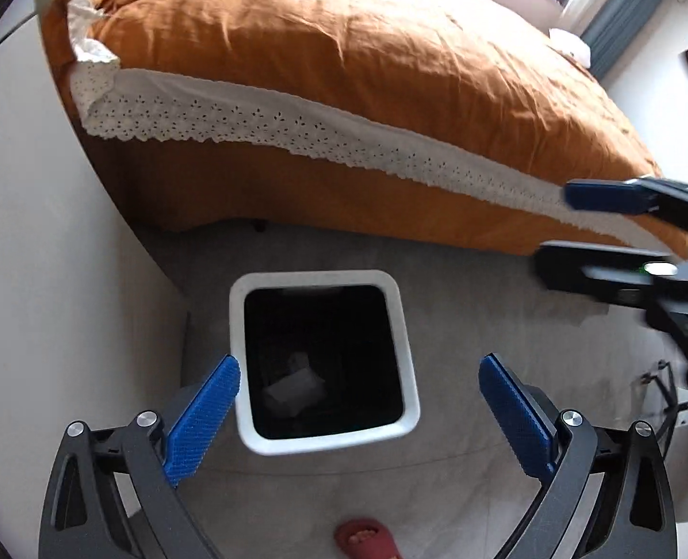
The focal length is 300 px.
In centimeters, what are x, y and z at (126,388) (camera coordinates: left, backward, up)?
(24.6, -24.9, -12.2)

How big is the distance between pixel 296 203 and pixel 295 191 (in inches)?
1.58

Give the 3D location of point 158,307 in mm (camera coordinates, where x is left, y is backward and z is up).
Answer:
(265, -358, -40)

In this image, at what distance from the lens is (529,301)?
799 mm

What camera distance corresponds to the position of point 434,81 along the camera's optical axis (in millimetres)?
266

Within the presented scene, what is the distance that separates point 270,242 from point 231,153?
0.351 metres

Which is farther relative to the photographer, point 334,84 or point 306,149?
point 306,149

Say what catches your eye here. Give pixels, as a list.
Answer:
- clear plastic container (294, 386)
- white-rimmed trash bin (339, 356)
- red slipper (370, 546)

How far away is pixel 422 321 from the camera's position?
27.11 inches

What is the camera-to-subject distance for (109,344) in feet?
0.724

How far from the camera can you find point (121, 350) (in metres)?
0.246

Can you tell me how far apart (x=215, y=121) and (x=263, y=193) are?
0.593 feet

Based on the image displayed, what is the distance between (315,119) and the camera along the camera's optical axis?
0.289 meters

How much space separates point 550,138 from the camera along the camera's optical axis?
31.2cm

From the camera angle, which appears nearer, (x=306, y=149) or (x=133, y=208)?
(x=306, y=149)

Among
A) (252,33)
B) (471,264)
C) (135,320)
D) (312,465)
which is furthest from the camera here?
(471,264)

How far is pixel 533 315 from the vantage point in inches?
30.76

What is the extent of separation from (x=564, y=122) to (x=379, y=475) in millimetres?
747
